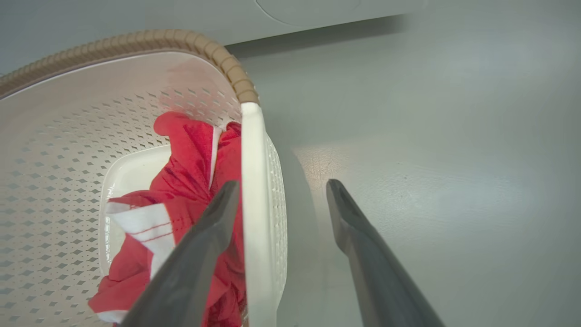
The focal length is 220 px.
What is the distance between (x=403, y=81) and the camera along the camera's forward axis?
0.219 meters

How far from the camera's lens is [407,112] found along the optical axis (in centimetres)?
21.5

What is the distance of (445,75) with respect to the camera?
21.4 centimetres

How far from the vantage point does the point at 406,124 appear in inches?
8.39

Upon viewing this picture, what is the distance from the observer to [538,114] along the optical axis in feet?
0.632
